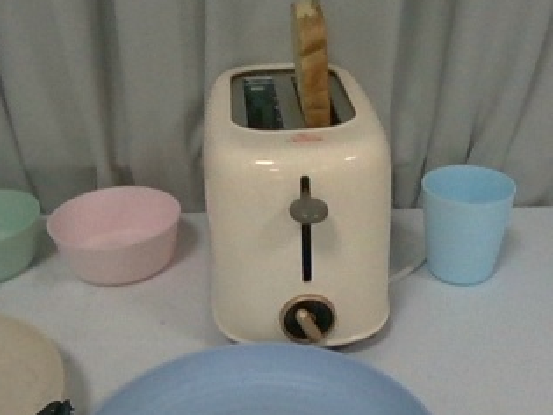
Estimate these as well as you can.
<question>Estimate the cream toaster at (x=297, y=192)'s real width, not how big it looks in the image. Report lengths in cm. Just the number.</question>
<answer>12.4</answer>
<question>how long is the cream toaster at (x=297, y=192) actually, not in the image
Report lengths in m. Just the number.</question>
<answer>0.191</answer>
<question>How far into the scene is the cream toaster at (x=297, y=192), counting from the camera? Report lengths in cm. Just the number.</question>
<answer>45.0</answer>
